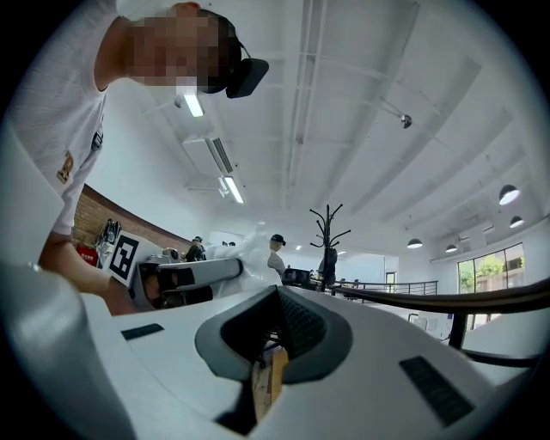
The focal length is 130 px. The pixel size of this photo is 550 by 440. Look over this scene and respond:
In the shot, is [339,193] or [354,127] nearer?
[354,127]

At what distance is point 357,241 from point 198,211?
21.846 ft

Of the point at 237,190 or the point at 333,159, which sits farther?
the point at 237,190

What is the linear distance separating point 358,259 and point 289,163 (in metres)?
5.42

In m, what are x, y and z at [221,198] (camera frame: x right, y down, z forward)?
(-2.105, -0.819, 4.791)

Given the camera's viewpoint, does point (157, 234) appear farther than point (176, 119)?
Yes

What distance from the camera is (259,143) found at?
283.5 cm

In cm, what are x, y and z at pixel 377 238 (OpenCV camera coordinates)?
(465.8, 84.3, 500.5)

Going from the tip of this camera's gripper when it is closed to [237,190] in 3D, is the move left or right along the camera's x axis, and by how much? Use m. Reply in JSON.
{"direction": "left", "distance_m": 1.092}

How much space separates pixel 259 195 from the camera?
15.826ft

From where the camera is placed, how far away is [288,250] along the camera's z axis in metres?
5.41

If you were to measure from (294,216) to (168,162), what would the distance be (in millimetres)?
4701

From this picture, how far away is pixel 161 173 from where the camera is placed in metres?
2.69

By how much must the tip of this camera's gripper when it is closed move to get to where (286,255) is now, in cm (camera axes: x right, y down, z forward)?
(47.7, 146.2, 527.7)

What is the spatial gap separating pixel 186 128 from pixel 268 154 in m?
2.11

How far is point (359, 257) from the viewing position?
5.46 metres

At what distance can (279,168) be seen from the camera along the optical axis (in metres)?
3.48

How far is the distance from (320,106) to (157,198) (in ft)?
14.44

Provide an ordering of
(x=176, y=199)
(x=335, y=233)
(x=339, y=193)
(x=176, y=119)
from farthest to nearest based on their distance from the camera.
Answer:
(x=335, y=233) > (x=339, y=193) > (x=176, y=199) > (x=176, y=119)

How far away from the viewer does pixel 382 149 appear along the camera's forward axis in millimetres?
2411

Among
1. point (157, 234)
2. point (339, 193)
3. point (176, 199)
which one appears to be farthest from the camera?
point (339, 193)

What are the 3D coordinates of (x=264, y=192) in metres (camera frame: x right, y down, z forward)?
(-0.411, -0.989, 4.661)

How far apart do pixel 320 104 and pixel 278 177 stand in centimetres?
225.4

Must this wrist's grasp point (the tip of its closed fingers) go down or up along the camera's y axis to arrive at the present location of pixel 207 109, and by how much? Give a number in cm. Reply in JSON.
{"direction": "up", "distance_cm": 221.3}

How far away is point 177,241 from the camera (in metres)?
3.65

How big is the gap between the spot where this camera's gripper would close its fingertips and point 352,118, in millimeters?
3279

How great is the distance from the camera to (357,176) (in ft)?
11.31
